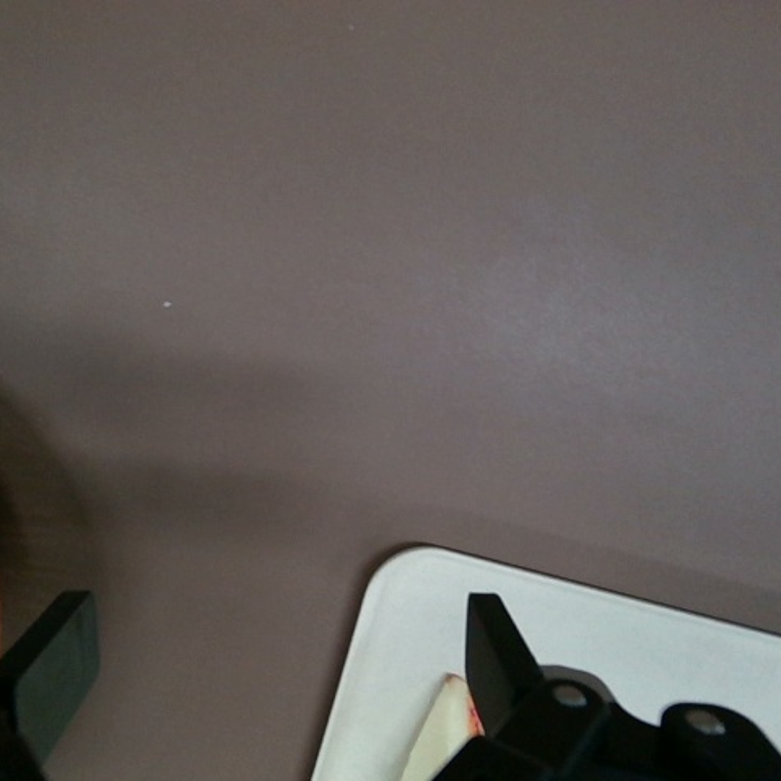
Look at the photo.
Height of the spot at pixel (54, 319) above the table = 0 mm
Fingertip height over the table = 171 mm
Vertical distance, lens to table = 328 mm
